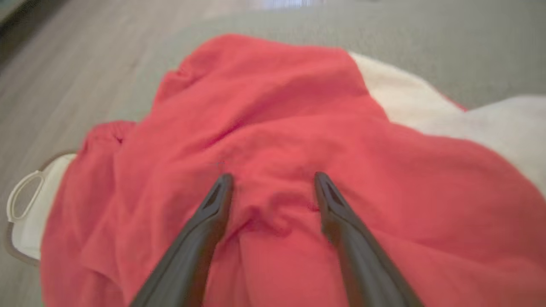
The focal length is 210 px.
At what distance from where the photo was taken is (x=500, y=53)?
137 millimetres

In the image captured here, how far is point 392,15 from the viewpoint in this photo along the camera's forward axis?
0.563 ft

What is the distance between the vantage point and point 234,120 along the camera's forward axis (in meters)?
0.131

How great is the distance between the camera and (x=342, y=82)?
0.439 feet

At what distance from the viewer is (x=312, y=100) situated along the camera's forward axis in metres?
0.137

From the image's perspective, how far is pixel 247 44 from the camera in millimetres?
164

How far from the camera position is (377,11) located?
0.580 ft

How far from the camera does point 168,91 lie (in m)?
0.163
